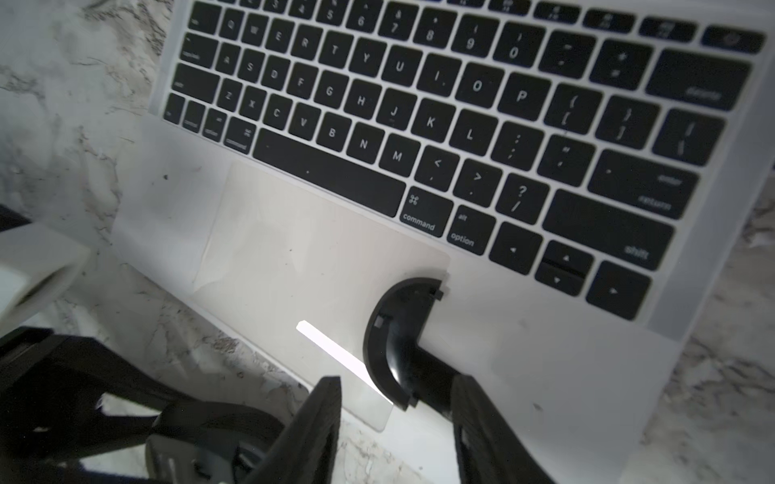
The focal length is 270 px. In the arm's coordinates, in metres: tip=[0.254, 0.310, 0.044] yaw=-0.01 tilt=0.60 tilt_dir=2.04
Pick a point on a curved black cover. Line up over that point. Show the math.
Curved black cover: pixel (394, 331)
Going straight down, the gripper lands at: (419, 366)
Error right in the image: about -0.011 m
Error up in the image: about 0.014 m
Image right, in the arm's axes = (cos(yaw), sin(yaw)) = (cos(-0.01), sin(-0.01)) = (1.000, -0.010)
Image up, in the arm's axes = (-sin(yaw), cos(yaw)) = (0.010, 1.000)
Move = error right * image right + error up * image up = -0.011 * (1.000, -0.010) + 0.014 * (0.010, 1.000) = (-0.011, 0.014) m
Goal = tip + move = (0.254, 0.310) + (-0.011, 0.014) = (0.243, 0.324) m
Length of the move = sqrt((-0.011)^2 + 0.014^2) = 0.018 m
Lined up to begin with (within 0.02 m)? 0.018 < 0.02, so yes
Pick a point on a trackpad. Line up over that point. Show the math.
Trackpad: pixel (294, 259)
Going straight down, the gripper lands at: (419, 366)
Error right in the image: about -0.068 m
Error up in the image: about 0.044 m
Image right, in the arm's axes = (cos(yaw), sin(yaw)) = (cos(-0.01), sin(-0.01)) = (1.000, -0.010)
Image up, in the arm's axes = (-sin(yaw), cos(yaw)) = (0.010, 1.000)
Move = error right * image right + error up * image up = -0.068 * (1.000, -0.010) + 0.044 * (0.010, 1.000) = (-0.068, 0.045) m
Goal = tip + move = (0.254, 0.310) + (-0.068, 0.045) = (0.186, 0.355) m
Length of the move = sqrt((-0.068)^2 + 0.045^2) = 0.082 m
Lined up to begin with (within 0.02 m)? 0.082 >= 0.02, so no
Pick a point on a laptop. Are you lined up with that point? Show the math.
Laptop: pixel (419, 105)
Going straight down, the gripper lands at: (419, 366)
Error right in the image: about 0.000 m
Error up in the image: about 0.112 m
Image right, in the arm's axes = (cos(yaw), sin(yaw)) = (cos(-0.01), sin(-0.01)) = (1.000, -0.010)
Image up, in the arm's axes = (-sin(yaw), cos(yaw)) = (0.010, 1.000)
Move = error right * image right + error up * image up = 0.000 * (1.000, -0.010) + 0.112 * (0.010, 1.000) = (0.001, 0.112) m
Goal = tip + move = (0.254, 0.310) + (0.001, 0.112) = (0.255, 0.422) m
Length of the move = sqrt(0.001^2 + 0.112^2) = 0.112 m
Lined up (within 0.02 m)? 0.112 >= 0.02, so no
